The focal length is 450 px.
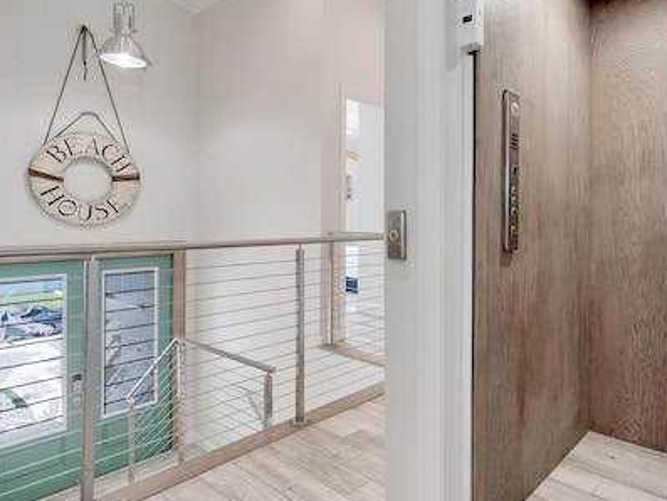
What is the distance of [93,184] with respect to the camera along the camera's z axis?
168 inches

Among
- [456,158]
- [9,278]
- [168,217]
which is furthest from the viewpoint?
[168,217]

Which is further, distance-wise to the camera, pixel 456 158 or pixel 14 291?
pixel 14 291

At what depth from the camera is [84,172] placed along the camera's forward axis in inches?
167

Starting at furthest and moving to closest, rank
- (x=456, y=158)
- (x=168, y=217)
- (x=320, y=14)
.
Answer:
(x=168, y=217)
(x=320, y=14)
(x=456, y=158)

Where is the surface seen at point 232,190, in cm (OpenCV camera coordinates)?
(-91, -57, 434)

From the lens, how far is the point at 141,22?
14.6 feet

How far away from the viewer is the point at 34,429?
164 inches

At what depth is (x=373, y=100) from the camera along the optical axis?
12.5 feet

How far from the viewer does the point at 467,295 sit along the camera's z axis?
3.81 feet

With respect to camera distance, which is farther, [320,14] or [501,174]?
[320,14]

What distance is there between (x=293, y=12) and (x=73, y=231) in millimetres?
2660

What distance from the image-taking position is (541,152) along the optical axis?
59.5 inches

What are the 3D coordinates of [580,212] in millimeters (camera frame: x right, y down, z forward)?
(1074, -165, 1822)

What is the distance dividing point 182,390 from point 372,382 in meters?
2.29

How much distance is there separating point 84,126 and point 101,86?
15.9 inches

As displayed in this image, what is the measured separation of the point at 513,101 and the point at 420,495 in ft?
3.78

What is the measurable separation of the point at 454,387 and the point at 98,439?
13.7ft

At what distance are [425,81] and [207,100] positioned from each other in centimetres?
403

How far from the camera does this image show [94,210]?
4.25 metres

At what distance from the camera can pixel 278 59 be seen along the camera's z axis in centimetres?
381

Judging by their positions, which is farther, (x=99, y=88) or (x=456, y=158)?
(x=99, y=88)

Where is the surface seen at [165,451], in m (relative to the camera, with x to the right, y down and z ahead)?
(-1.62, 1.98, 4.75)
